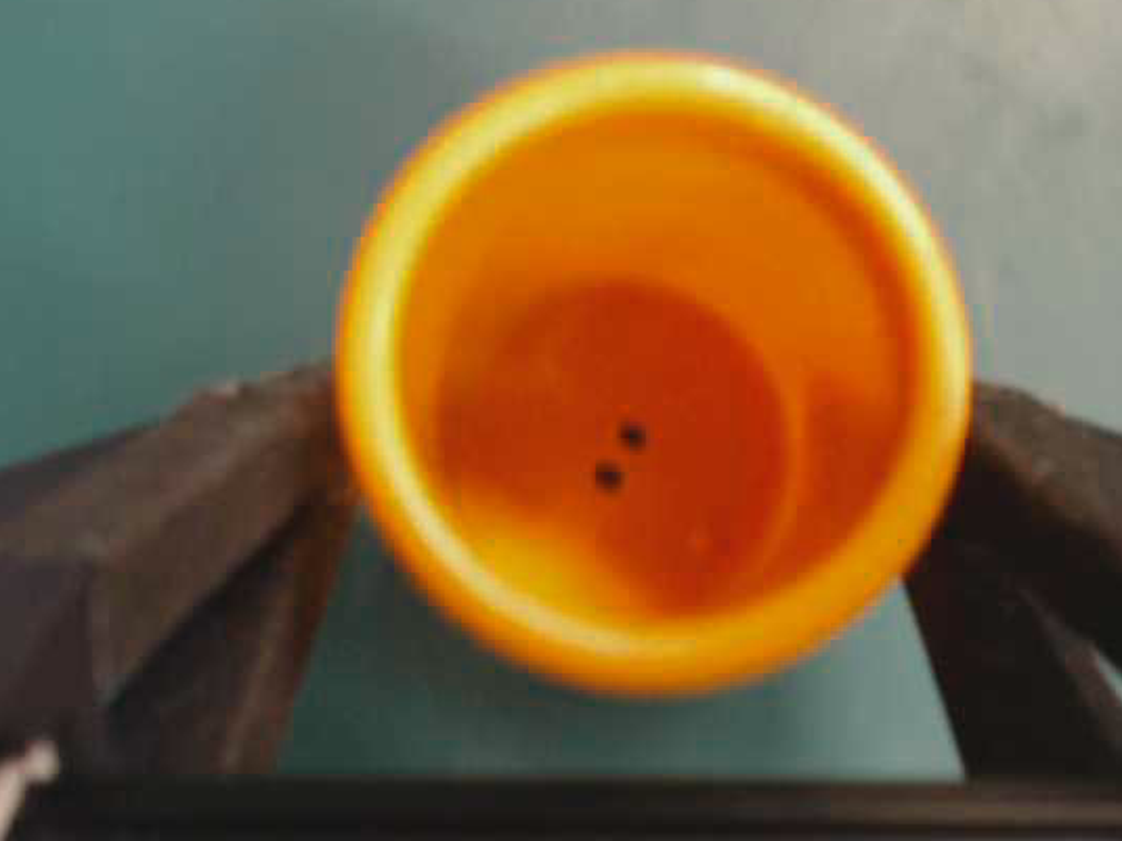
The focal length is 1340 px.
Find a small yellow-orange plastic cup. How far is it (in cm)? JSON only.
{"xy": [653, 338], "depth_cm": 18.0}
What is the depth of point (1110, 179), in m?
0.195
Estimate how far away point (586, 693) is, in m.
0.172
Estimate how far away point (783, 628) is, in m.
0.117
